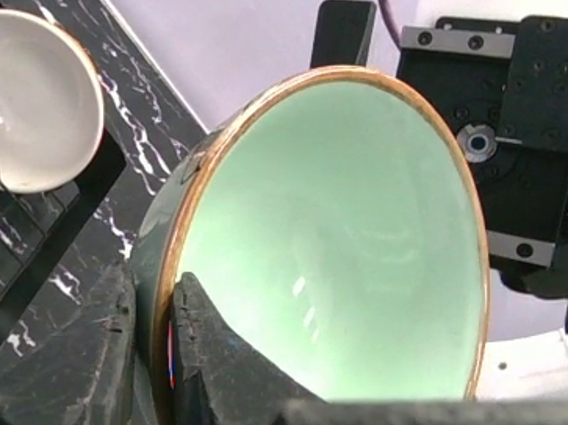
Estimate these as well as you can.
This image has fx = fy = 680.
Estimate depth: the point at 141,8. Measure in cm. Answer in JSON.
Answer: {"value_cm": 76.8}
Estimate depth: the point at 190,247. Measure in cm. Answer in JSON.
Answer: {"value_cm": 16.1}
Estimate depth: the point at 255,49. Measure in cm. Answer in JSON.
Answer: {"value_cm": 77.7}
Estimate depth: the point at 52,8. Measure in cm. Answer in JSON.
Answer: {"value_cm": 60.9}
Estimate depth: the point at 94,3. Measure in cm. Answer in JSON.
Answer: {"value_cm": 68.0}
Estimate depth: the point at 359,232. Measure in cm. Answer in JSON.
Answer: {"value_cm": 19.8}
